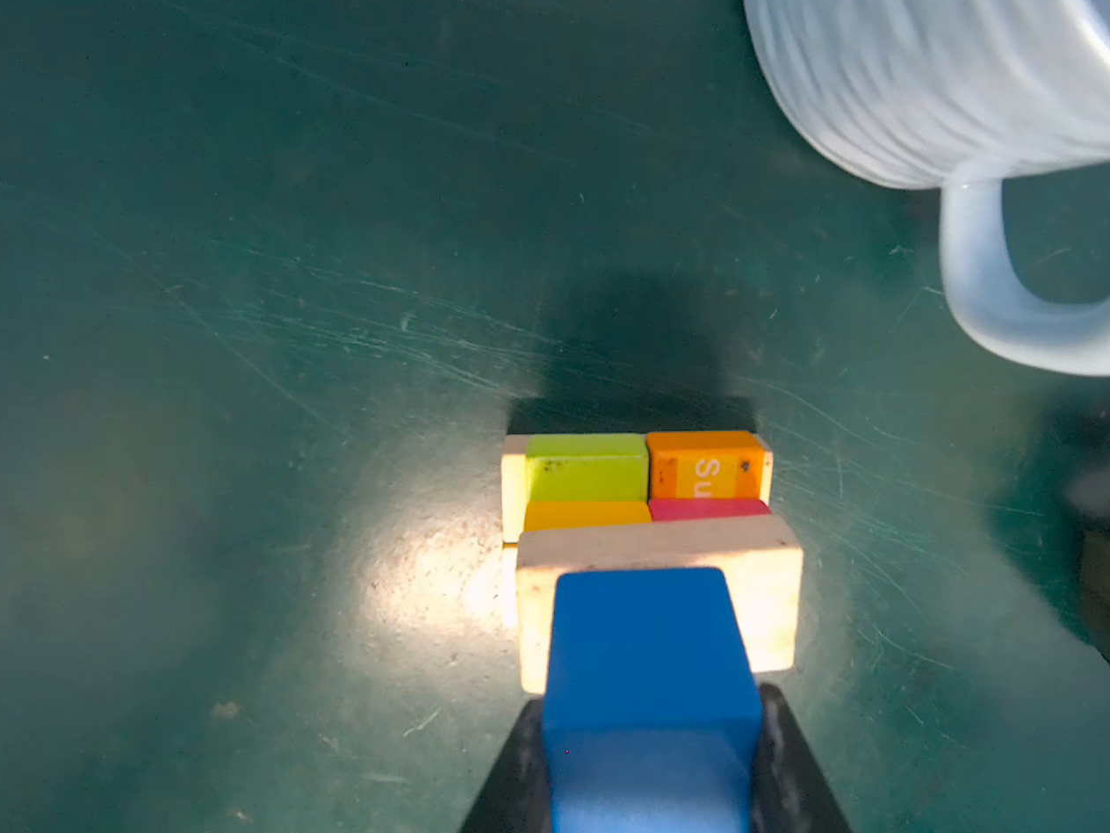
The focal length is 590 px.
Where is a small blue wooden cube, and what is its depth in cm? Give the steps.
Position in the image: (651, 705)
Edges: (544, 710), (761, 710)
Size in the image = 761 - 544 = 217 px
Physical size ~ 3.0 cm
Depth = focal length * physical size / size in the image = 590 * 3.0 / 217 = 8.2 cm
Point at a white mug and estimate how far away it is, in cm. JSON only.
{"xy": [944, 64], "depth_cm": 9.1}
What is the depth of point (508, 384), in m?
0.165
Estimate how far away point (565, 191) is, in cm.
15.3
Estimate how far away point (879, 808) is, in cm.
23.0
